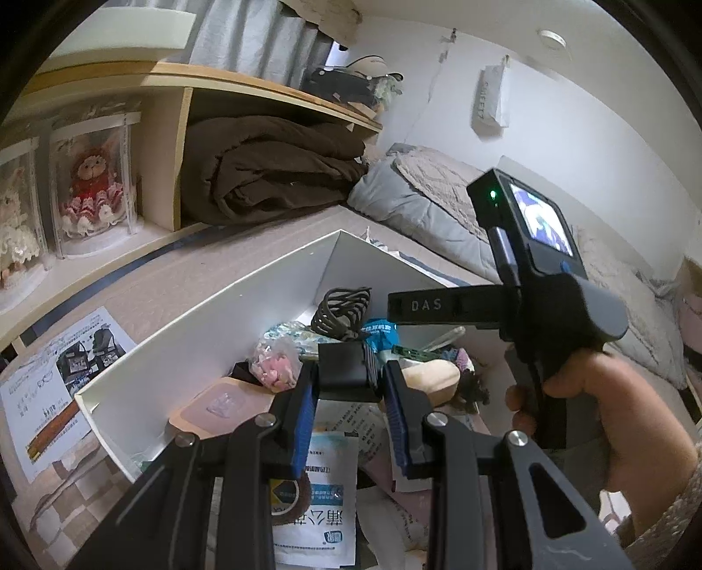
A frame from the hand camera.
Could you estimate how far the point at <508, 273> is from the camera?
(1) 48 millimeters (2) 75 millimeters (3) 118 millimeters
=> 3
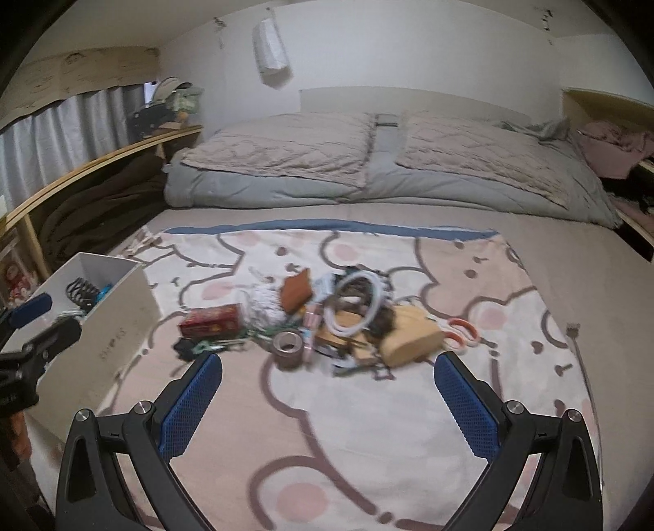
Could you estimate how far the point at <164, 189> is from the camera?
(1) 380 millimeters (2) 773 millimeters
=> 2
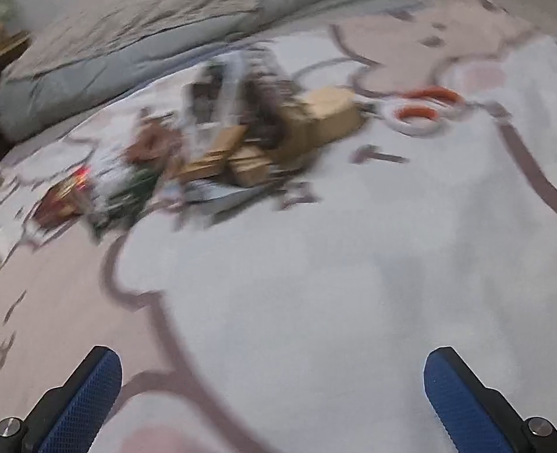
Could you estimate how far the point at <196, 386> is from the camera?
(1) 69 millimeters (2) 144 millimeters (3) 303 millimeters (4) 635 millimeters
=> 2
